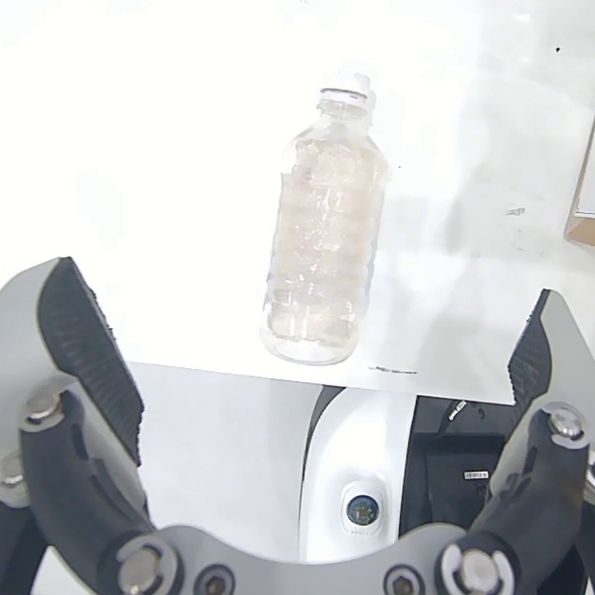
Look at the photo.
Prompt: Roughly how long would you say the bottle seen at x=336, y=174 is (centimeters)?
Response: 19.9 cm

Prompt: What's the bottle seen at x=336, y=174's width (centimeters)?
Response: 6.5 cm

